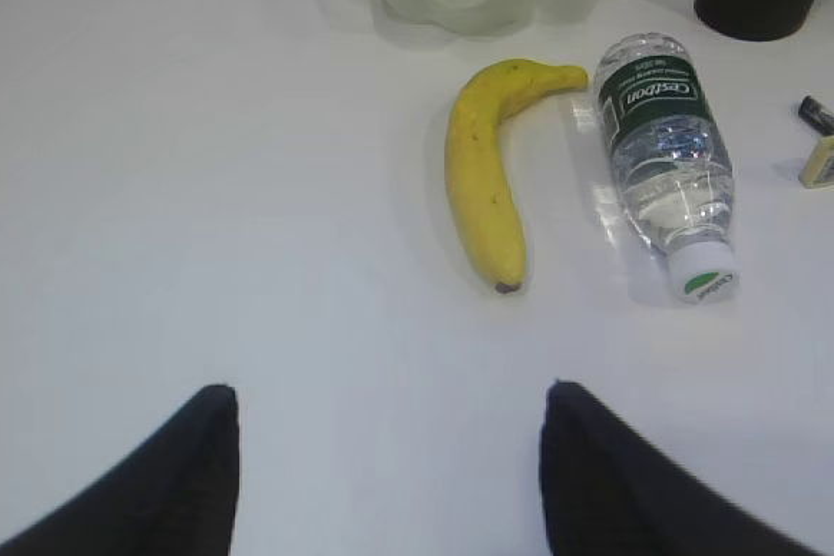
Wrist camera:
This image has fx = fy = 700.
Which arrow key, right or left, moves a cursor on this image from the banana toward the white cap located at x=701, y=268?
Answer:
right
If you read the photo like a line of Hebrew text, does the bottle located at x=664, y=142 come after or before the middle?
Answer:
before
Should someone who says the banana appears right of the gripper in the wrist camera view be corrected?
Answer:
no
